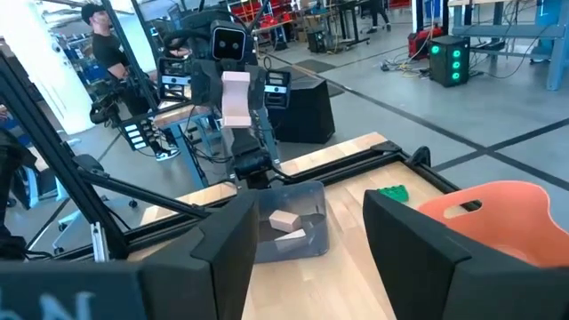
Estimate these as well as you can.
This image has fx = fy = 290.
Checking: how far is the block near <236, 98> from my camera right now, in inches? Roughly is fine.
15 in
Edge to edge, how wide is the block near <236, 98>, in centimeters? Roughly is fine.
4 cm
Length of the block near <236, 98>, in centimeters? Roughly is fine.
7 cm
